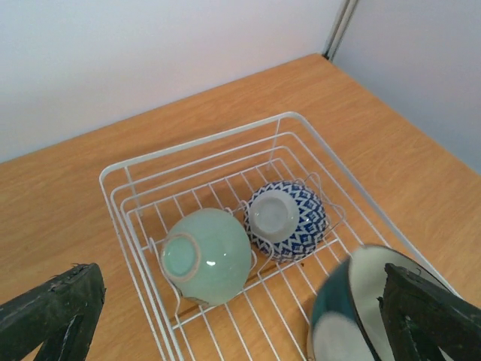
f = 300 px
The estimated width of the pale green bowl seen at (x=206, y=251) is 10.1 cm.
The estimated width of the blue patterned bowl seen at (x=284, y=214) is 10.7 cm.
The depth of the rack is 47.1 cm.
